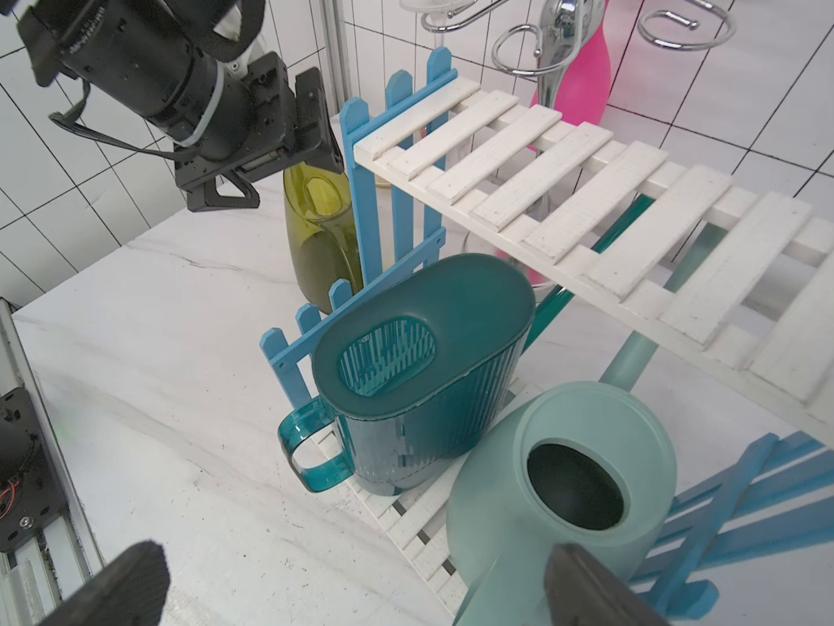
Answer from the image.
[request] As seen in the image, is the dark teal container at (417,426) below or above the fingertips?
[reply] above
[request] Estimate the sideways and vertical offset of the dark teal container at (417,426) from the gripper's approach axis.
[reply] right by 37 millimetres; down by 84 millimetres
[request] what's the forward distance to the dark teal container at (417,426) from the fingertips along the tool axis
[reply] roughly 154 millimetres
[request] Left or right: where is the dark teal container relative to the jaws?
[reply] right
